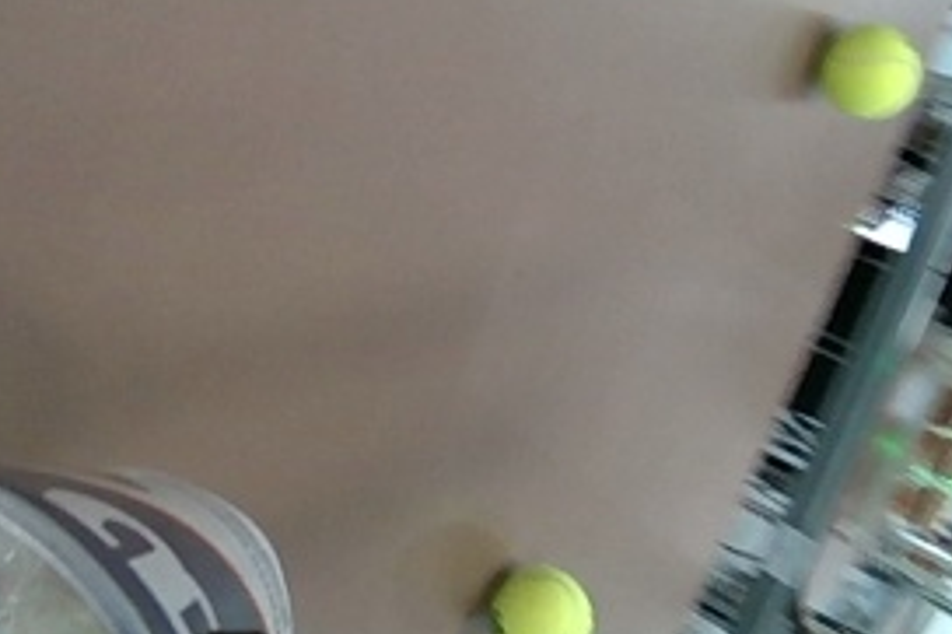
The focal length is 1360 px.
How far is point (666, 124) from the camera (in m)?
0.79
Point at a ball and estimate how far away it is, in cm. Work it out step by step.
Pixel: (540, 611)
Edges: (491, 619), (593, 619)
Span in pixels = 593 - 491 = 102 px
True span: about 6.4 cm
Distance = focal length * true span / span in pixels = 1360 * 6.4 / 102 = 85.3 cm
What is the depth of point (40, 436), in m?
0.45
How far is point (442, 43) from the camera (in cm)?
55.1
